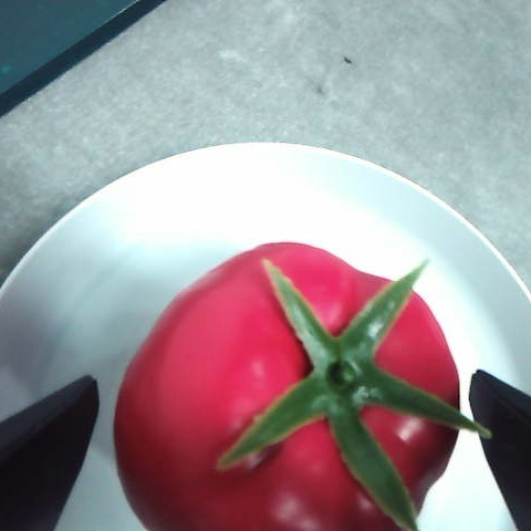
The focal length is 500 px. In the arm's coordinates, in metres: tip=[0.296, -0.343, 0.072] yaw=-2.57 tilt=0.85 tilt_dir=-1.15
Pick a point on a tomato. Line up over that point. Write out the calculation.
Tomato: at (274, 396)
Where the gripper would land: (290, 386)
Offset right in the image ~ -0.008 m
Offset up in the image ~ -0.008 m
Image right, in the arm's axes = (cos(yaw), sin(yaw)) = (cos(-2.57), sin(-2.57)) = (-0.841, -0.541)
Image up, in the arm's axes = (-sin(yaw), cos(yaw)) = (0.541, -0.841)
Move = offset right * image right + offset up * image up = -0.008 * (-0.841, -0.541) + (-0.008) * (0.541, -0.841) = (0.002, 0.011) m
Target = tip + move = (0.296, -0.343) + (0.002, 0.011) = (0.298, -0.332) m
Length of the move = sqrt(0.002**2 + 0.011**2) = 0.011 m
Lined up to begin with (within 0.02 m)? 0.011 < 0.02, so yes
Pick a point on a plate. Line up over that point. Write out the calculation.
Plate: at (144, 220)
Where the gripper would land: (290, 386)
Offset right in the image ~ -0.045 m
Offset up in the image ~ 0.062 m
Image right, in the arm's axes = (cos(yaw), sin(yaw)) = (cos(-2.57), sin(-2.57)) = (-0.841, -0.541)
Image up, in the arm's axes = (-sin(yaw), cos(yaw)) = (0.541, -0.841)
Move = offset right * image right + offset up * image up = -0.045 * (-0.841, -0.541) + 0.062 * (0.541, -0.841) = (0.071, -0.028) m
Target = tip + move = (0.296, -0.343) + (0.071, -0.028) = (0.367, -0.371) m
Length of the move = sqrt(0.071**2 + (-0.028)**2) = 0.076 m
Lined up to begin with (within 0.02 m)? 0.076 >= 0.02, so no
